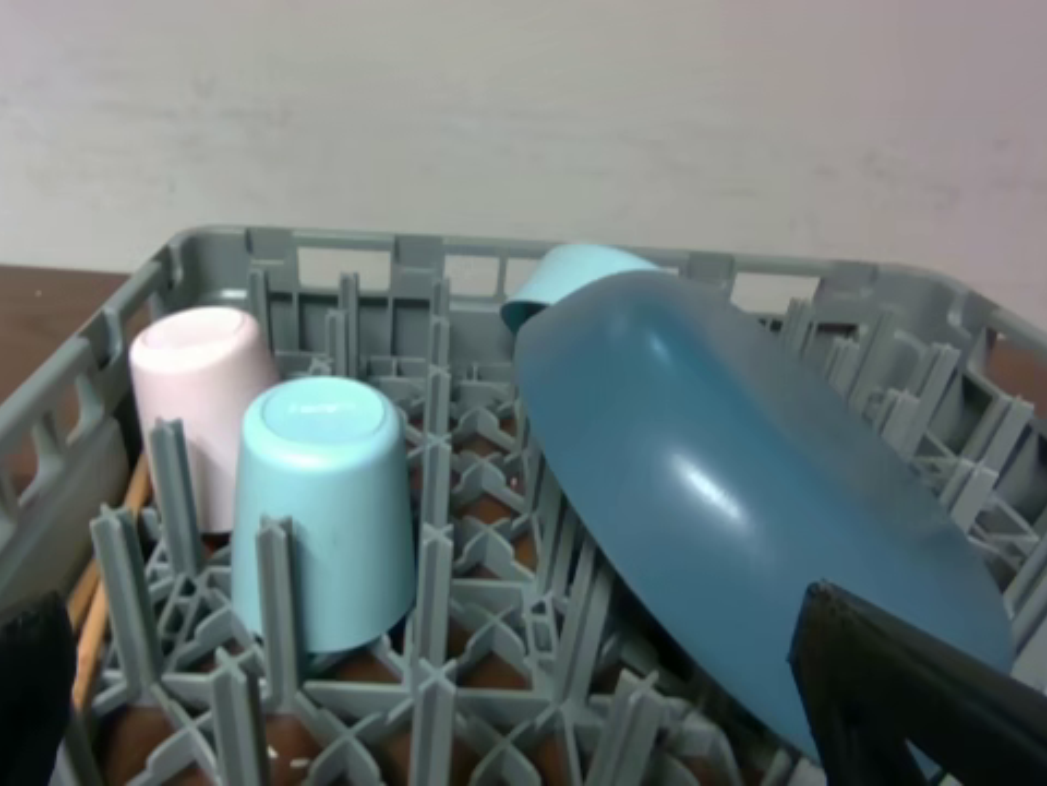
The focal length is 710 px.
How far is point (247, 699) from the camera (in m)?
0.180
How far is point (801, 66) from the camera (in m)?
0.523
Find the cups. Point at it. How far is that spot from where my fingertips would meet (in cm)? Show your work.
Where the fingertips would meet: pixel (432, 649), depth ≈ 9.5 cm
Cups: pixel (323, 514), depth ≈ 23.7 cm
Forward = object depth - fingertip depth = 23.7 - 9.5 = 14.2 cm
Right of the fingertips ≈ -3.7 cm
Down from the fingertips ≈ 0.7 cm
Straight-line distance = √(forward² + right² + down²) = √(14.2² + (-3.7)² + 0.7²) = 14.7 cm
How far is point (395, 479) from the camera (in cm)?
25.1
